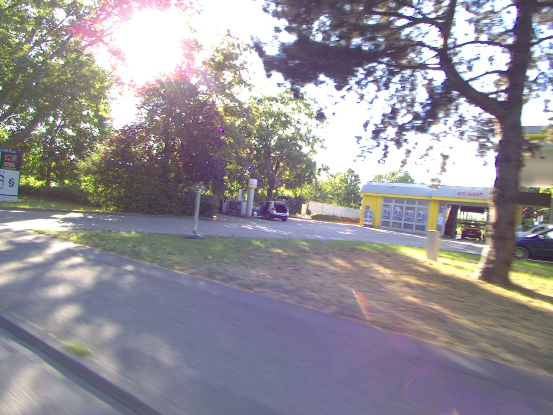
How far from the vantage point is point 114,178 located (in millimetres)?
18174

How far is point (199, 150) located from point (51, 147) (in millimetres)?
18638

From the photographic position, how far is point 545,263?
11778 mm

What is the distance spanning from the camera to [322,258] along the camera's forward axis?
946 cm

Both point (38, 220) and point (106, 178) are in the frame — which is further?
point (106, 178)

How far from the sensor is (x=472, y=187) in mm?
28549

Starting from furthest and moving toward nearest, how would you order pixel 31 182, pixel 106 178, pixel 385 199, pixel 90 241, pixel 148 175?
pixel 31 182, pixel 385 199, pixel 148 175, pixel 106 178, pixel 90 241

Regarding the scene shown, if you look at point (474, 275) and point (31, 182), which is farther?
point (31, 182)

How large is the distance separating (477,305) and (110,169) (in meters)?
17.5

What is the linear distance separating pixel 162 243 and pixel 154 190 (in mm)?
10494

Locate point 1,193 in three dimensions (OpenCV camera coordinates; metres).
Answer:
(-15.10, -0.73, 19.25)

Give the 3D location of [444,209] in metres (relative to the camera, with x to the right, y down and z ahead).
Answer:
(14.41, 0.18, 28.83)

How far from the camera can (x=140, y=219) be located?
1832 centimetres

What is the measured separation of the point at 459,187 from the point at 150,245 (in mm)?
27989

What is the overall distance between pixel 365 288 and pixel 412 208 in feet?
85.6

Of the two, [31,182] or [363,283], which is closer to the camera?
[363,283]

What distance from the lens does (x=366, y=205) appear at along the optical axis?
107ft

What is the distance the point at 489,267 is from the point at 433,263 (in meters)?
2.09

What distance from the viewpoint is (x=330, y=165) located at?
124 ft

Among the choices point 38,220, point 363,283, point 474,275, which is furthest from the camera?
point 38,220

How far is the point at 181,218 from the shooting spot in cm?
1972

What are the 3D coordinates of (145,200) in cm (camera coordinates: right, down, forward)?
(-716, -34, 1892)

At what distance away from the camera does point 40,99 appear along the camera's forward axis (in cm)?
1847
